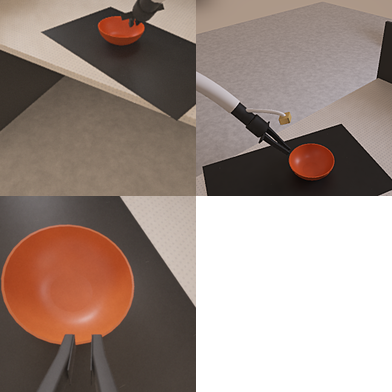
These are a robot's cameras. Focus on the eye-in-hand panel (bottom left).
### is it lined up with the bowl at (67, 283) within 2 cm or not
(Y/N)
N

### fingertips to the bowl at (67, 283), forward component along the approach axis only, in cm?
approximately 14.0 cm

